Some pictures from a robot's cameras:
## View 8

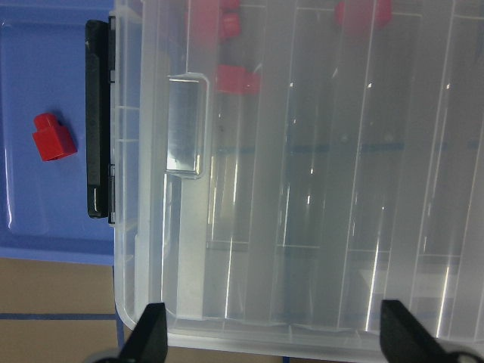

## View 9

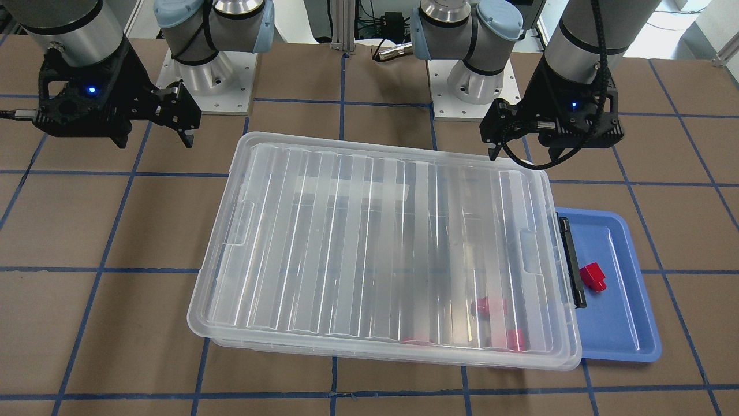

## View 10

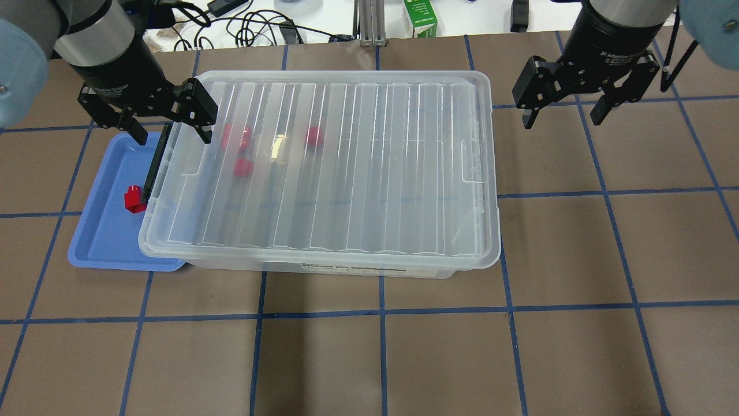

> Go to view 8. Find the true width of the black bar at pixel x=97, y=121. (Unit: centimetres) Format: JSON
{"result_cm": 2.1}
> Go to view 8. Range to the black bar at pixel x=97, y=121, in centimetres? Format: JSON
{"result_cm": 30.6}
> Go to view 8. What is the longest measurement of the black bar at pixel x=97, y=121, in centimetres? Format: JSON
{"result_cm": 17.0}
